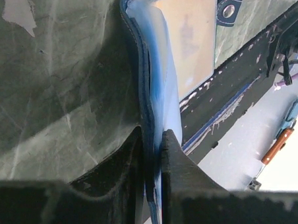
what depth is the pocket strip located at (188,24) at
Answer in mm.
roughly 188 mm

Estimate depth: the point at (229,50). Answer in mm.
roughly 265 mm

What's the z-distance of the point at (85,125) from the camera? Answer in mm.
roughly 167 mm

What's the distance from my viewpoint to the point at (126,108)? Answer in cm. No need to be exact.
roughly 19 cm

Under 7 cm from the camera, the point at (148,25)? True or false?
false

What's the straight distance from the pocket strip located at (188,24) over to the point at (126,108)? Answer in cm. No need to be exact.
roughly 7 cm

